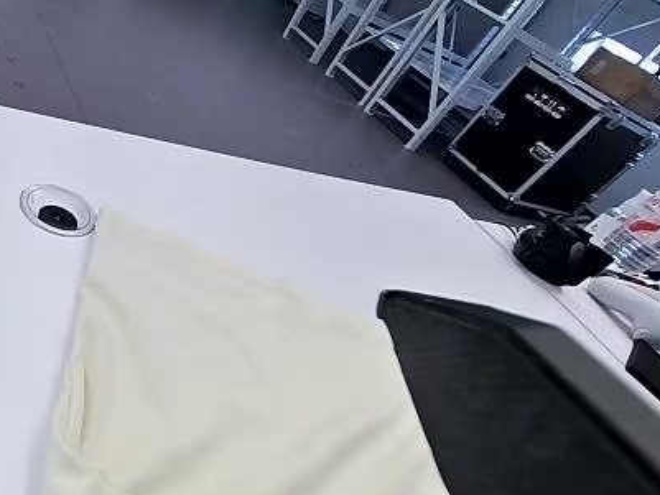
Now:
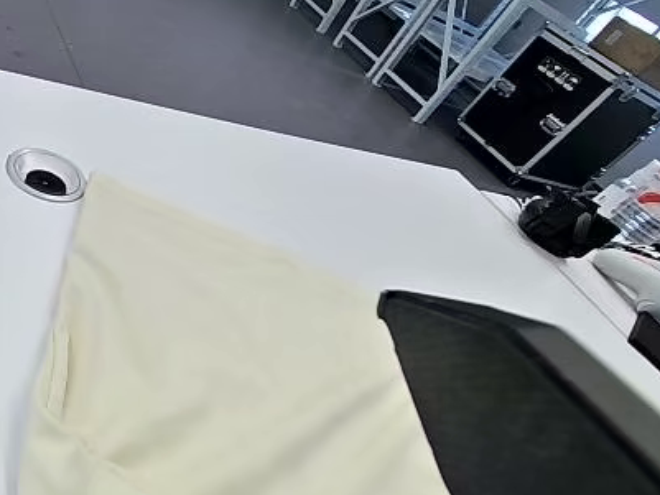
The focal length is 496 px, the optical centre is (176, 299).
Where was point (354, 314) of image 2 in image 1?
[361, 347]
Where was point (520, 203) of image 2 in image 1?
[515, 232]
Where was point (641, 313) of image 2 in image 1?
[637, 340]
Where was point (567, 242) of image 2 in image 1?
[561, 271]
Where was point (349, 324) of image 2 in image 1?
[356, 356]
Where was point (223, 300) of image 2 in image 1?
[231, 331]
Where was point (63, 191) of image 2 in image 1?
[74, 226]
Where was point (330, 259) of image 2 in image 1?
[332, 289]
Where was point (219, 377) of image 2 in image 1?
[230, 409]
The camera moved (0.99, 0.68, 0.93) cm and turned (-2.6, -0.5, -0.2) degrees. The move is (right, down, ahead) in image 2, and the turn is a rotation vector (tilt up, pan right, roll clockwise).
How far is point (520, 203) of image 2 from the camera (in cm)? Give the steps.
Match in image 1: (515, 232)
Lens distortion: small
Without the rotation = (515, 232) rotated by (2.6, 0.5, 0.2) degrees = (524, 210)
Parallax in y = 210 − 203 = 7 px, too small to triangulate
Depth ≈ 83.3 cm
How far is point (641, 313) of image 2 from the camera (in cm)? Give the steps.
Match in image 1: (637, 340)
Lens distortion: small
Without the rotation = (637, 340) rotated by (2.6, 0.5, 0.2) degrees = (644, 319)
Parallax in y = 319 − 313 = 6 px, too small to triangulate
Depth ≈ 71.4 cm
